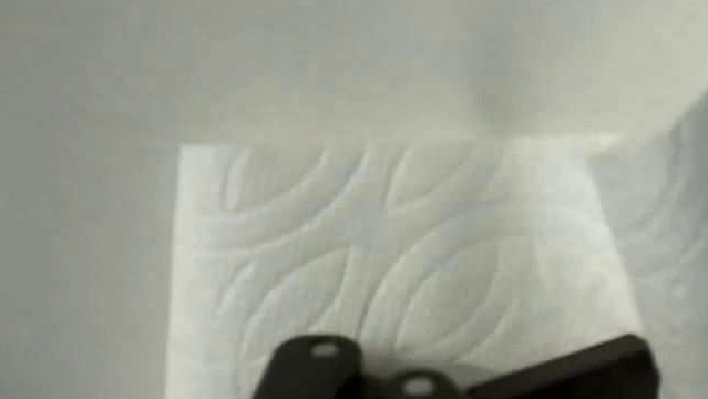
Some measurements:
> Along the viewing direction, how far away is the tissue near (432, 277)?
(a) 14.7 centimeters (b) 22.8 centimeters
a
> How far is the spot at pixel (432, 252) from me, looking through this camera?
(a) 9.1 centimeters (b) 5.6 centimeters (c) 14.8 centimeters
c
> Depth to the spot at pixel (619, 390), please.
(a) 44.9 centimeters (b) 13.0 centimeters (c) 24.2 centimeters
b
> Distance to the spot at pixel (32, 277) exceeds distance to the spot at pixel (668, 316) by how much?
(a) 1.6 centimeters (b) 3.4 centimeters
b
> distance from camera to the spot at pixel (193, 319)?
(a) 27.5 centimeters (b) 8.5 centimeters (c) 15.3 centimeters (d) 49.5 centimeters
c
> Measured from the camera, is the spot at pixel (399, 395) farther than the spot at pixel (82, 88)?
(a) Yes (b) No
b
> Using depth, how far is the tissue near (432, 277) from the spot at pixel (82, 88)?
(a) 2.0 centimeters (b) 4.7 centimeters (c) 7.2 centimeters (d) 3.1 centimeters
c
